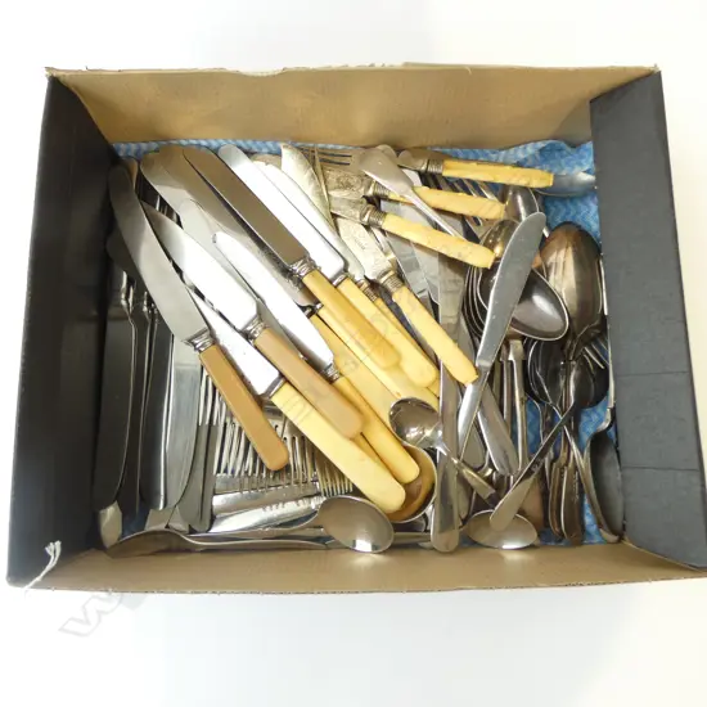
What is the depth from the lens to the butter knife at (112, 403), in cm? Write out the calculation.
Edge pixels: (122, 269), (104, 510)
Actual span parallel to the image plane ≈ 16.5 cm
Span in pixels = sqrt((122 - 104)^2 + (510 - 269)^2) = 242 px
Focal length ≈ 630 px
Distance = focal length * actual span / span in pixels = 630 * 16.5 / 242 = 43.0 cm
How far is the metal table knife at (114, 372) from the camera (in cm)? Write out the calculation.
Edge pixels: (123, 270), (104, 510)
Actual span parallel to the image plane ≈ 16.4 cm
Span in pixels = sqrt((123 - 104)^2 + (510 - 270)^2) = 241 px
Distance = focal length * actual span / span in pixels = 630 * 16.4 / 241 = 42.9 cm
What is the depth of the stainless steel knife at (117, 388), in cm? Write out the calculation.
Edge pixels: (125, 272), (107, 508)
Actual span parallel to the image plane ≈ 16.1 cm
Span in pixels = sqrt((125 - 107)^2 + (508 - 272)^2) = 237 px
Distance = focal length * actual span / span in pixels = 630 * 16.1 / 237 = 42.8 cm
